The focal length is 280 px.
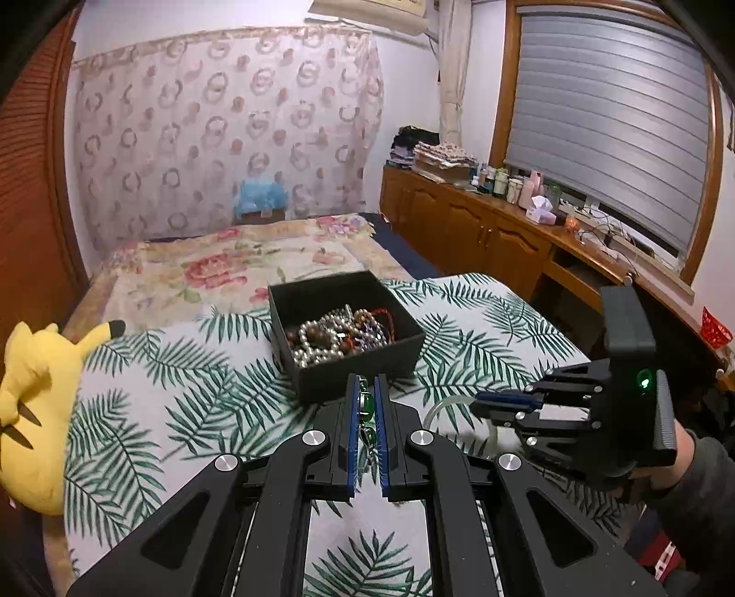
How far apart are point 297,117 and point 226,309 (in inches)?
62.53

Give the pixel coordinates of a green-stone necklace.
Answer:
(367,404)

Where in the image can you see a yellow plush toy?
[32, 404]

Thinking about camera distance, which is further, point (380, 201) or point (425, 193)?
point (380, 201)

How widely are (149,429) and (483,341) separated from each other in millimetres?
407

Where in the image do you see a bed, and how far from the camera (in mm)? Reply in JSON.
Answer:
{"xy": [229, 271], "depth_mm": 976}

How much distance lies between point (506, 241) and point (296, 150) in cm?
153.7

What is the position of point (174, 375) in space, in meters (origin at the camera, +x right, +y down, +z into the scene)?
(-0.210, 0.068, 0.250)

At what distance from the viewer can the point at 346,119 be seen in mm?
1728

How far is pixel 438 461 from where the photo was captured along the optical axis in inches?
2.70

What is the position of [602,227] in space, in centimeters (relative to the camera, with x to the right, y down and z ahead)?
(126.8, -45.8, 107.4)

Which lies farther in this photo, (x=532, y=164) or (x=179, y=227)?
(x=179, y=227)

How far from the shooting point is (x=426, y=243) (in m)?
1.898

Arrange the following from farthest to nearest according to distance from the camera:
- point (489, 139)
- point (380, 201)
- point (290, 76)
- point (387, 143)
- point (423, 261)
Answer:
1. point (380, 201)
2. point (387, 143)
3. point (489, 139)
4. point (290, 76)
5. point (423, 261)

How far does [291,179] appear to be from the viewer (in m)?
1.865

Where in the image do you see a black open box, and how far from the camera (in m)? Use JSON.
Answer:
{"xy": [358, 363], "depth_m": 0.245}

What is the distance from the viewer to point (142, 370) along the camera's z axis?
0.245 m

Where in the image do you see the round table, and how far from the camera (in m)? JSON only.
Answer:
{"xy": [193, 413], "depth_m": 0.222}

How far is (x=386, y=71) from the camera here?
159.6cm

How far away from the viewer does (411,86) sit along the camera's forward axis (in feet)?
5.700

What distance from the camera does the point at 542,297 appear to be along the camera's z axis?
126.9cm

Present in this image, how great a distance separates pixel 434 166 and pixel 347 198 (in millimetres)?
769

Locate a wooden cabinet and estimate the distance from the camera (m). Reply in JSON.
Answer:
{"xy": [496, 243], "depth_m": 1.361}
